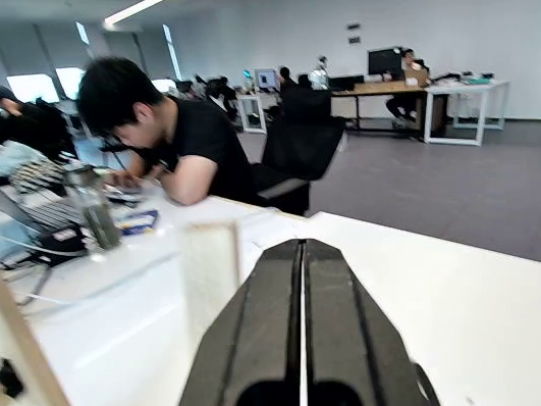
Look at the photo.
> How far away from the viewer does the point at x=369, y=324 sit?
around 57 millimetres
> How far away from the viewer does the point at x=512, y=306 sit?
around 374 millimetres
> Is the point at x=33, y=358 out past 83 millimetres from the camera? Write 1 for yes and 0 for no.
1
> what is distance between the point at x=357, y=234 and the point at x=33, y=358
around 523 millimetres
> What's the camera depth reading for the point at x=33, y=340?
around 184 millimetres
> depth check: the point at x=491, y=356 vs the point at x=34, y=368, which is farther
the point at x=491, y=356
> Estimate how far from the lens the point at x=357, y=234 is.
around 602 millimetres
